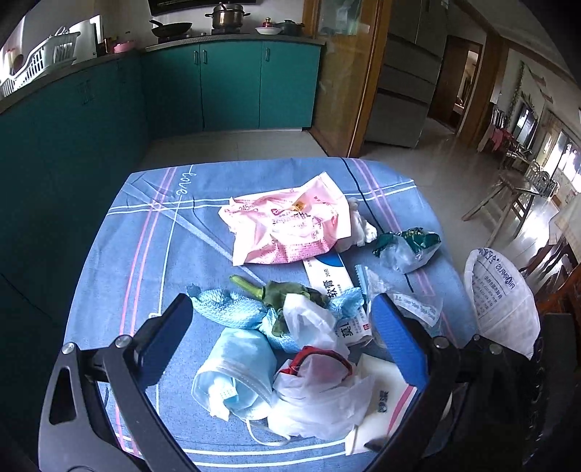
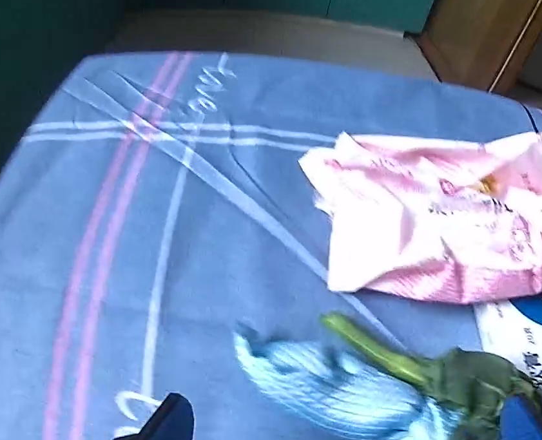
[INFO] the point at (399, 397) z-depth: 0.130 m
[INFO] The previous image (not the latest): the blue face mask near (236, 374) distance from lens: 0.117 m
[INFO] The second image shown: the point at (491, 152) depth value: 0.174 m
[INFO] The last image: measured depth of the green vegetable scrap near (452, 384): 0.113 m
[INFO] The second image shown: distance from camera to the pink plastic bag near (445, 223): 0.163 m
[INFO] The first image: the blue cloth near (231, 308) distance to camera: 0.181 m
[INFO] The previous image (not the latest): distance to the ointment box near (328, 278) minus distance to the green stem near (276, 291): 0.041 m
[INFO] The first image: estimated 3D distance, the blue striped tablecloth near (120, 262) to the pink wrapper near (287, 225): 0.214 m
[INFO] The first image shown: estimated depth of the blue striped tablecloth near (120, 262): 0.227 m
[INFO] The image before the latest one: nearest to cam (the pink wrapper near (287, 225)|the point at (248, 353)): the point at (248, 353)
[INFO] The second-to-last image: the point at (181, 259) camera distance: 0.241 m
